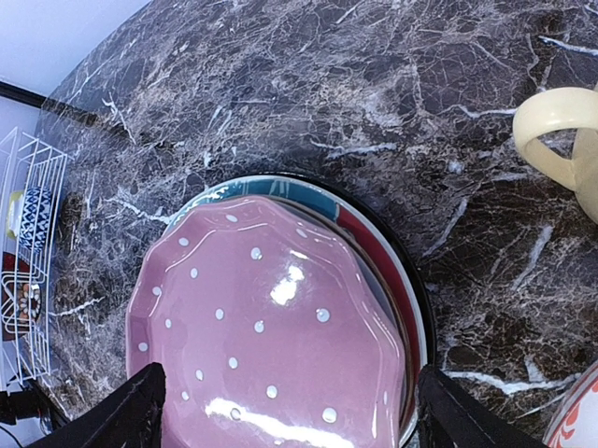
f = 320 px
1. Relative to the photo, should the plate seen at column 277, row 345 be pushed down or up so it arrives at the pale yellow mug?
Up.
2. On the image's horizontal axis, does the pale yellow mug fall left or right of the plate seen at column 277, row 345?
Right.
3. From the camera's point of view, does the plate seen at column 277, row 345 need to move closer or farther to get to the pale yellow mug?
Closer.
